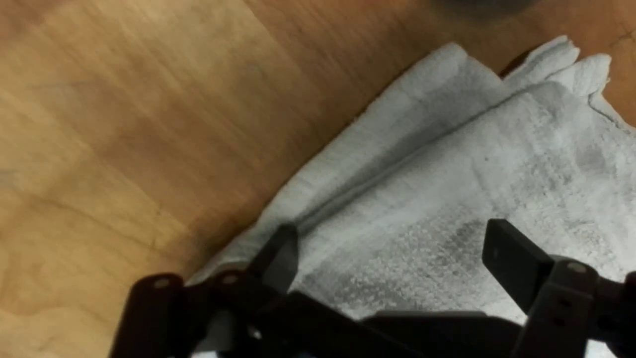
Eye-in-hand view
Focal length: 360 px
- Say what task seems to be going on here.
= The gripper seems to be handling or folding a cloth on a wooden surface.
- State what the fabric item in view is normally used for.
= Wiping or drying things.
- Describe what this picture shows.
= A crumpled, folded light grey cloth lies on a wooden surface, with black gripper fingers at the bottom of the view.
- Give me the range from the camera to the spot at (83, 298). In cm, please.
= 15.0
